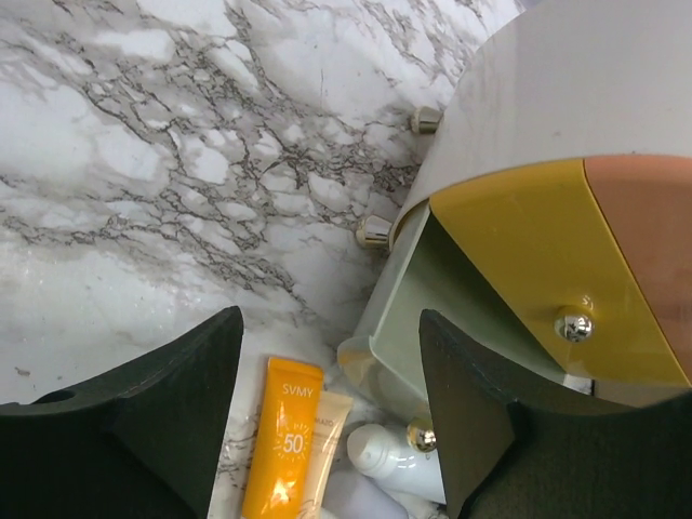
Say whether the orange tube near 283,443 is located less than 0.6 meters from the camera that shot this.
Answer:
yep
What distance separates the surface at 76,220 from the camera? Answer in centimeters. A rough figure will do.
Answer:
Along the camera's viewing axis, the surface at 76,220 is 20 centimeters out.
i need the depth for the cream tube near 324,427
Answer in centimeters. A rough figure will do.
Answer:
The cream tube near 324,427 lies at roughly 28 centimeters from the camera.
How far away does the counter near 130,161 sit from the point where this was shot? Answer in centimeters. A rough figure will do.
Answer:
From the lens, the counter near 130,161 is about 22 centimeters away.
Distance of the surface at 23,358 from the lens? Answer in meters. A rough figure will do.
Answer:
The camera sees the surface at 23,358 at a depth of 0.19 meters.
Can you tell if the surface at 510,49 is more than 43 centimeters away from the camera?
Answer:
nope
